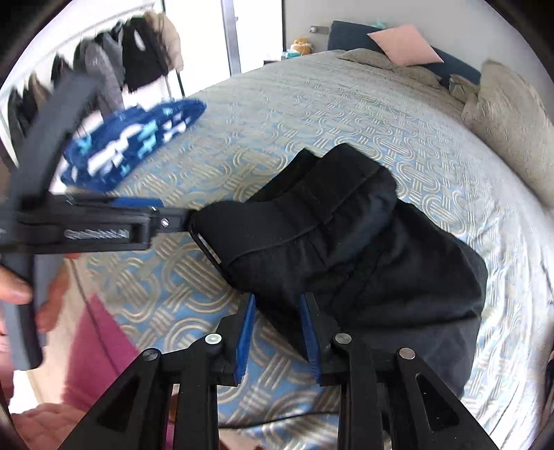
### How far does the spot at (x=110, y=346) sit from the spot at (x=280, y=371) (centimetres)? A rough figure will do. Format: JSON
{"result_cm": 21}

### Estimate, in the real 3D scene, the distance from the spot at (x=244, y=100) to the spot at (x=429, y=97). Give it in centimetres. A rough figure will do. Format: JSON
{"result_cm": 102}

### Which has the larger depth value, the spot at (x=110, y=346) or the spot at (x=215, y=171)? Format: JSON
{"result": "spot at (x=215, y=171)"}

### Work out how far the spot at (x=280, y=371) is from the camera's viewpoint. Give it in centimetres. A rough figure will do. Format: JSON
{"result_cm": 18}

### Between the spot at (x=271, y=151) and the spot at (x=429, y=97), what's closest to the camera? Format: JSON
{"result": "spot at (x=271, y=151)"}

### How far into the scene is the spot at (x=186, y=325), counting from the camera (centimetres)? A rough figure will do. Format: JSON
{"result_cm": 21}

